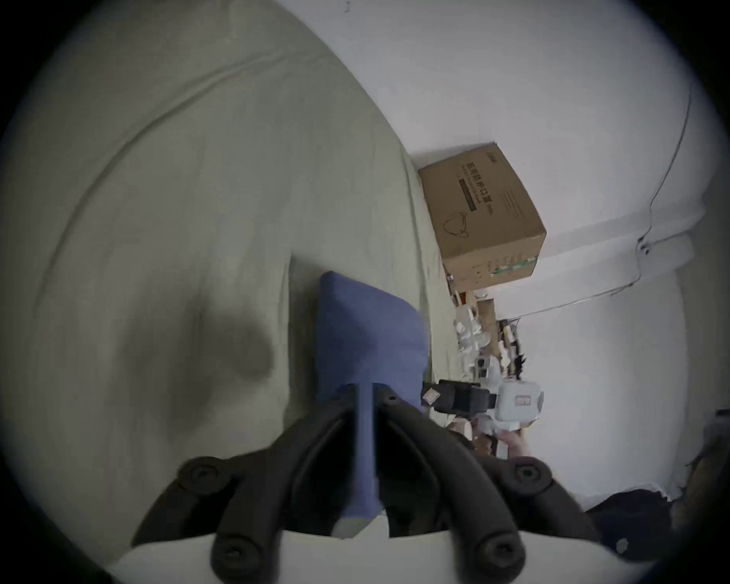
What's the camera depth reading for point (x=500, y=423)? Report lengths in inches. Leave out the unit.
10.5
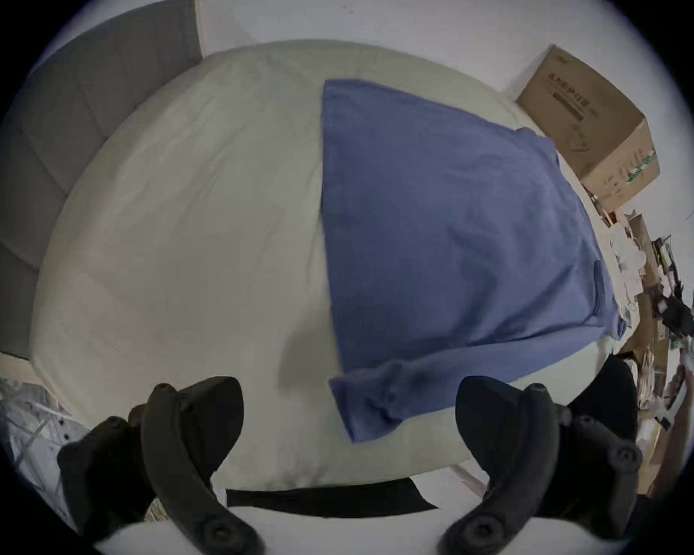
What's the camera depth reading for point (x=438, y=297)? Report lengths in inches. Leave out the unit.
6.8
